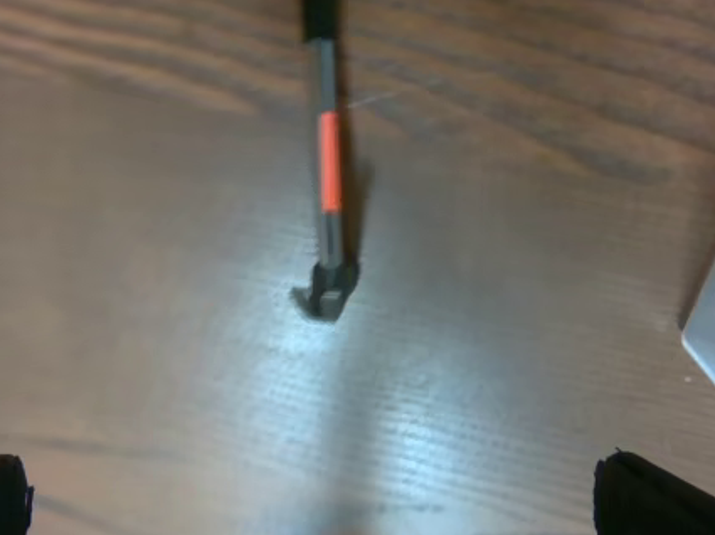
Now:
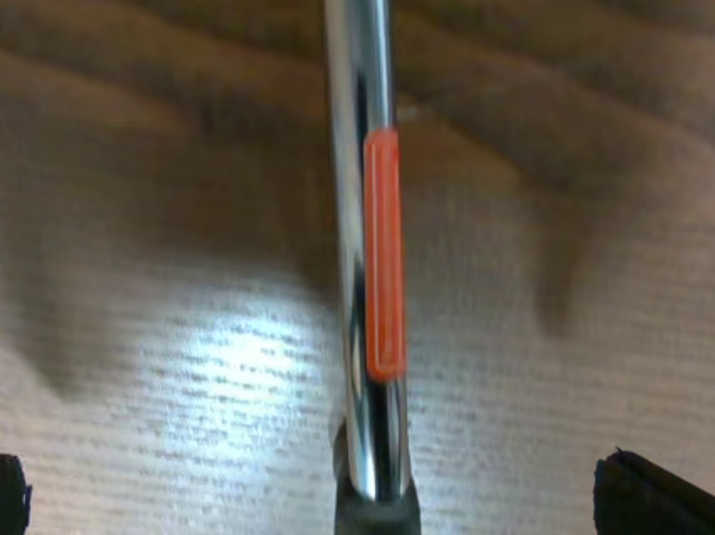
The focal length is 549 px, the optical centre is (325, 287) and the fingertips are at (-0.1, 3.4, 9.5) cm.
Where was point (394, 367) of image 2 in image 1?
[332, 210]
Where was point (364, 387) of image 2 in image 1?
[322, 216]
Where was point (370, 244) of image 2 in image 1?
[324, 159]
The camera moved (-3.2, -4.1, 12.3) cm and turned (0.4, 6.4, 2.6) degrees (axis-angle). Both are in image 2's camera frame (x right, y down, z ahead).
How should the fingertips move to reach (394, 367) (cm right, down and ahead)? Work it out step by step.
Match in image 1: (332, 210)
Lens distortion: small
With the camera's turn undone = (332, 210) rotated by (-0.4, -6.4, -2.6) degrees = (267, 215)
Shift in y = 215 - 367 = -152 px
Pixels from centre = 215 - 287 = -72 px
Depth = (focal length * move down - pixels from centre * move ahead) / shift = (549 * (-4.1) - (-72) * 12.3) / (-152) = (-2250.9 - (-885.6)) / (-152) = -1365.3 / (-152) = 9.0 cm
Right of the camera = (x - centre x) * depth / focal length = (394 - 325) * 9.0 / 549 = 1.1 cm
Down from the camera = (y - centre y) * depth / focal length = (367 - 287) * 9.0 / 549 = 1.3 cm
Offset = (right, down, depth) - fingertips = (1.1, 1.3, 9.0) - (-0.1, 3.4, 9.5) = (1.2, -2.1, -0.5) cm
Is that point where the fingertips would close? no
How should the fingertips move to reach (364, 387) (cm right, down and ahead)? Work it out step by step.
Match in image 1: (322, 216)
Lens distortion: small
With the camera's turn undone = (322, 216) rotated by (-0.4, -6.4, -2.6) degrees = (257, 221)
Shift in y = 221 - 387 = -166 px
Pixels from centre = 221 - 287 = -66 px
Depth = (focal length * move down - pixels from centre * move ahead) / shift = (549 * (-4.1) - (-66) * 12.3) / (-166) = (-2250.9 - (-811.8)) / (-166) = -1439.1 / (-166) = 8.7 cm
Right of the camera = (x - centre x) * depth / focal length = (364 - 325) * 8.7 / 549 = 0.6 cm
Down from the camera = (y - centre y) * depth / focal length = (387 - 287) * 8.7 / 549 = 1.6 cm
Offset = (right, down, depth) - fingertips = (0.6, 1.6, 8.7) - (-0.1, 3.4, 9.5) = (0.7, -1.8, -0.8) cm
Is that point where the fingertips would close? no
